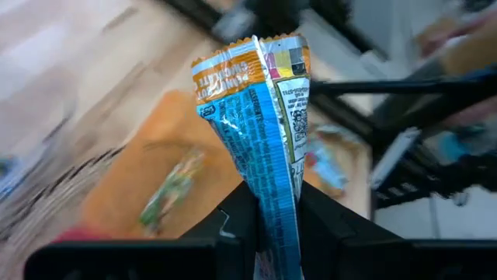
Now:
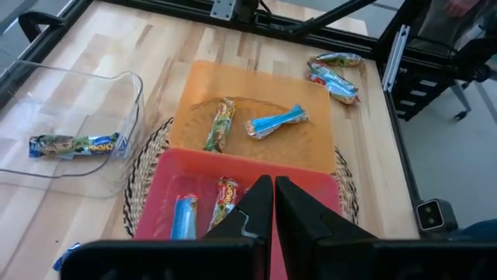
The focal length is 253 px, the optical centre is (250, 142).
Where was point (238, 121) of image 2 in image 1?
[200, 185]
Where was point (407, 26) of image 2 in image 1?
[417, 130]
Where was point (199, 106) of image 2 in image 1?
[156, 147]
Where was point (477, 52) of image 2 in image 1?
[463, 176]
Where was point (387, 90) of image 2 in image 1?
[373, 187]
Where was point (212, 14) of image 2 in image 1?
[217, 27]
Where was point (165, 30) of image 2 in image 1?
[155, 22]
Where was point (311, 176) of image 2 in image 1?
out of view
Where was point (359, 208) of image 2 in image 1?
out of view
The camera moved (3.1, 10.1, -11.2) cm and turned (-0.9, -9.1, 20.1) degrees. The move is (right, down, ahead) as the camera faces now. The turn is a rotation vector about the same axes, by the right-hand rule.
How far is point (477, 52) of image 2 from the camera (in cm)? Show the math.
In image 1: (463, 176)
Lens distortion: small
Corrected for the turn = (463, 176) rotated by (0.9, 9.1, -20.1) degrees = (540, 82)
Disparity in x = 540 - 477 = 63 px
Pixels from centre = 540 - 250 = 290 px
Depth = (focal length * move right - pixels from centre * move ahead) / disparity = (253 * 3.1 - 290 * (-11.2)) / 63 = (784.3 - (-3248)) / 63 = 4032.3 / 63 = 64.0 cm
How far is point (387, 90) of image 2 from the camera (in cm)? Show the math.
In image 1: (373, 187)
Lens distortion: small
Corrected for the turn = (373, 187) rotated by (0.9, 9.1, -20.1) degrees = (435, 130)
Disparity in x = 435 - 387 = 48 px
Pixels from centre = 435 - 250 = 185 px
Depth = (focal length * move right - pixels from centre * move ahead) / disparity = (253 * 3.1 - 185 * (-11.2)) / 48 = (784.3 - (-2072)) / 48 = 2856.3 / 48 = 59.5 cm
